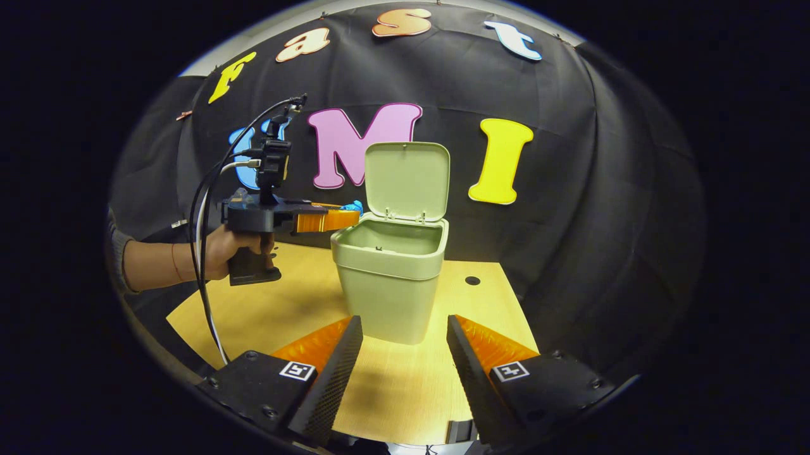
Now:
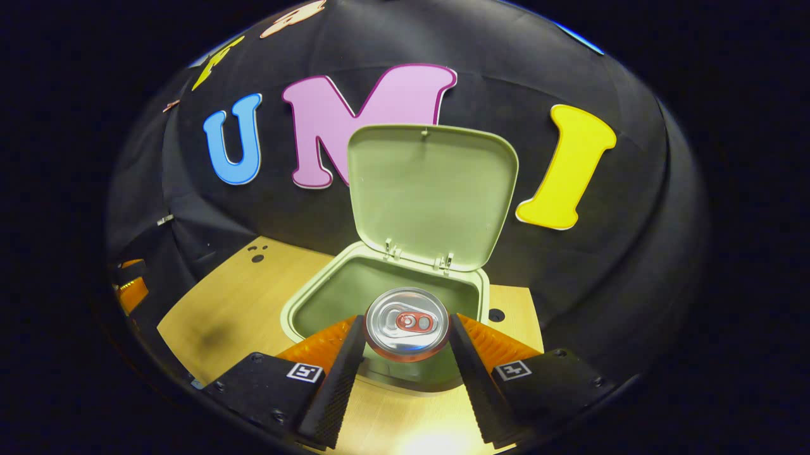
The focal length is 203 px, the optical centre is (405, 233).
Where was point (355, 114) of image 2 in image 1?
[361, 136]
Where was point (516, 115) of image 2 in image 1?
[459, 132]
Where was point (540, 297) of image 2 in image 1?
[511, 272]
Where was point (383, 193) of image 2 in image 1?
[384, 179]
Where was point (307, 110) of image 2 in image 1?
[327, 133]
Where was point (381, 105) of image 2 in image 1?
[377, 130]
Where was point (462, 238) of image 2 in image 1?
[429, 200]
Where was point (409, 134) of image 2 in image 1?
[396, 147]
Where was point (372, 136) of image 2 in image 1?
[377, 149]
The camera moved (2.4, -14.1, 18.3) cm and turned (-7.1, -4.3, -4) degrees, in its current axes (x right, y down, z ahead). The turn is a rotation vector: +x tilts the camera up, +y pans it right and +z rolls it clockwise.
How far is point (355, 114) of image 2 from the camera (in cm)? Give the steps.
Match in image 1: (361, 136)
Lens distortion: too large to triangulate
Estimated depth ≈ 29.4 cm
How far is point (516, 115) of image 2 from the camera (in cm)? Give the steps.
Match in image 1: (459, 132)
Lens distortion: too large to triangulate
Estimated depth ≈ 23.9 cm
